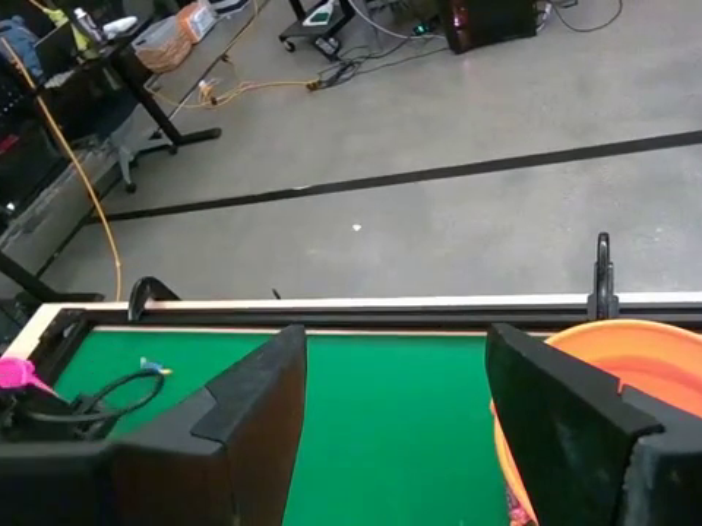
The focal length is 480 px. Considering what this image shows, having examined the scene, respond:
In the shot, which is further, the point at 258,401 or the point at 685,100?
the point at 685,100

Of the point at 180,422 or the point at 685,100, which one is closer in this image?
the point at 180,422

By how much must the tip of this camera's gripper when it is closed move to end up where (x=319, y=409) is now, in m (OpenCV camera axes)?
(-0.045, 0.132, 0.376)

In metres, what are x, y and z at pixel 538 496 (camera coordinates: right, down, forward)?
(0.033, 0.041, 0.082)

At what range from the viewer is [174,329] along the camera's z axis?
0.664 m

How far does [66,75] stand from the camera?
2439mm

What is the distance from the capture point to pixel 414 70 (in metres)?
2.812

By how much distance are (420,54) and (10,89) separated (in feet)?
7.104

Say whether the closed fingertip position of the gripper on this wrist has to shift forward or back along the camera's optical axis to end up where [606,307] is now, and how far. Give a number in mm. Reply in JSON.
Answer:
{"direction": "forward", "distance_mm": 294}

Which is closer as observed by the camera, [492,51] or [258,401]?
[258,401]

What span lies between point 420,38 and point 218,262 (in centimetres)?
199.2

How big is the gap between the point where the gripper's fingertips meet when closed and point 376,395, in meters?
0.379

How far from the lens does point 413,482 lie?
40.1cm

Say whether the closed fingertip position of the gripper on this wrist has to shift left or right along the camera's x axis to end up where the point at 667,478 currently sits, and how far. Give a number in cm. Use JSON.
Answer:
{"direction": "right", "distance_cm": 2.3}

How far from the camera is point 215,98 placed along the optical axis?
3.771m

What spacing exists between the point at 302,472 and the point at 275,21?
482.8 centimetres

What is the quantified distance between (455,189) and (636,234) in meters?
0.709

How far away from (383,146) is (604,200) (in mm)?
1119

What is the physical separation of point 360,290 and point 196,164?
183.3cm

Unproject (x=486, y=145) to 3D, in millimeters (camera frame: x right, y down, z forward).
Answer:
(598, -520, 2080)

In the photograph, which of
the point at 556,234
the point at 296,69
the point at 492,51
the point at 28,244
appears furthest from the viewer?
the point at 296,69

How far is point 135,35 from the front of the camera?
108.30 inches

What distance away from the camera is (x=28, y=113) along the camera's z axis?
215.1cm

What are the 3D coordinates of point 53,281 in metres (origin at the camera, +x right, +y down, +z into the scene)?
(-1.743, 0.107, 2.788)

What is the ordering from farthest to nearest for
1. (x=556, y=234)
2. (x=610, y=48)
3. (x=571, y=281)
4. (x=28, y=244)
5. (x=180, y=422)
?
(x=28, y=244)
(x=610, y=48)
(x=556, y=234)
(x=571, y=281)
(x=180, y=422)

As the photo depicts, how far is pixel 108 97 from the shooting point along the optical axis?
3.191m

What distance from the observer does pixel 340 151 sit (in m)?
2.523
